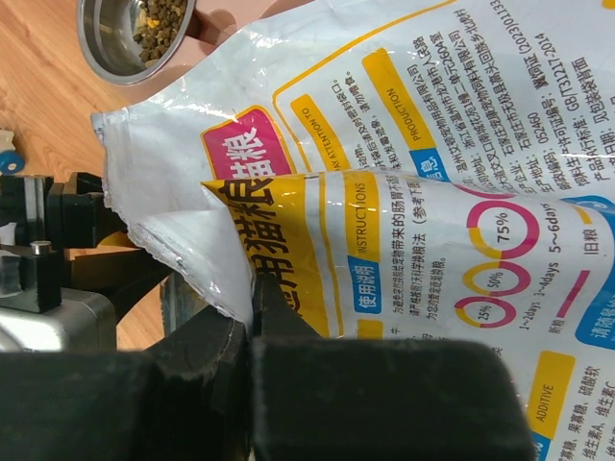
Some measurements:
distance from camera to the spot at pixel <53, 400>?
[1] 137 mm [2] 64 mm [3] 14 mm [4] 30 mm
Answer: 4
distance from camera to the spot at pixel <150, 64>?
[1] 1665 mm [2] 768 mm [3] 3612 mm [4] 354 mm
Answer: 4
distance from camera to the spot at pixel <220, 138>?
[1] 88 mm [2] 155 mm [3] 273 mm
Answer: 2
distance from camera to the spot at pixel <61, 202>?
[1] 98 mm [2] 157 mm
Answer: 2
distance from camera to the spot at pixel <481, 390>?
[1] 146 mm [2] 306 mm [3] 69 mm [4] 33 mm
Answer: 4
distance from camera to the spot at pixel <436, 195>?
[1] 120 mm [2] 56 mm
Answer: 1
